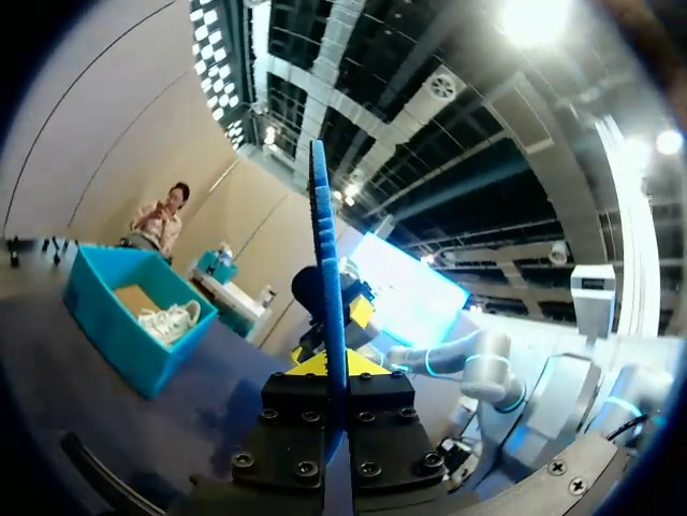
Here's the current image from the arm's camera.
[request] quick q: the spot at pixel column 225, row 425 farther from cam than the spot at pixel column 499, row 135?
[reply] nope
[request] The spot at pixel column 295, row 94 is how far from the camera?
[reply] 4.00 meters
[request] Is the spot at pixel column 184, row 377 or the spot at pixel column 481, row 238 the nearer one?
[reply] the spot at pixel column 184, row 377
